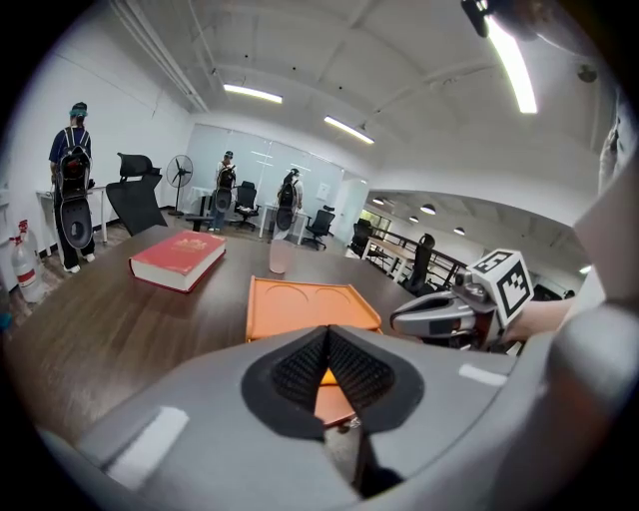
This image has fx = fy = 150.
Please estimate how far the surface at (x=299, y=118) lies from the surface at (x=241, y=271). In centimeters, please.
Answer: 451.2 cm
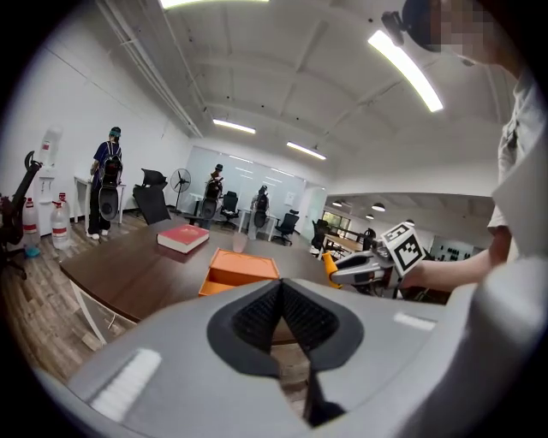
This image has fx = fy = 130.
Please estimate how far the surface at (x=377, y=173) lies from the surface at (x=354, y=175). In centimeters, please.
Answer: 89.0 cm
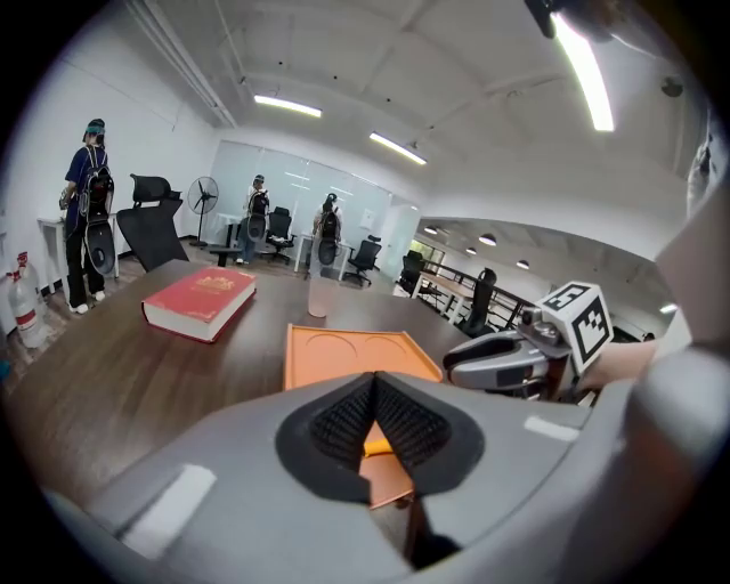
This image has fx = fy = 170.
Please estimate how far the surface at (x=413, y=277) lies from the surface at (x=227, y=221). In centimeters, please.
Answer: 364.5 cm
